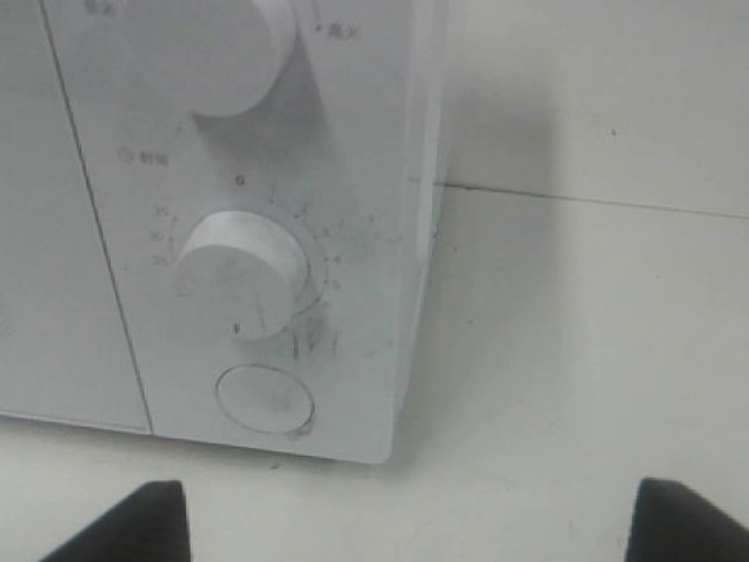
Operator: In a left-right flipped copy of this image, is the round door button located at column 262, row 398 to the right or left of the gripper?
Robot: right
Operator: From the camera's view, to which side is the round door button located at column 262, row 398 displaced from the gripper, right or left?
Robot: left
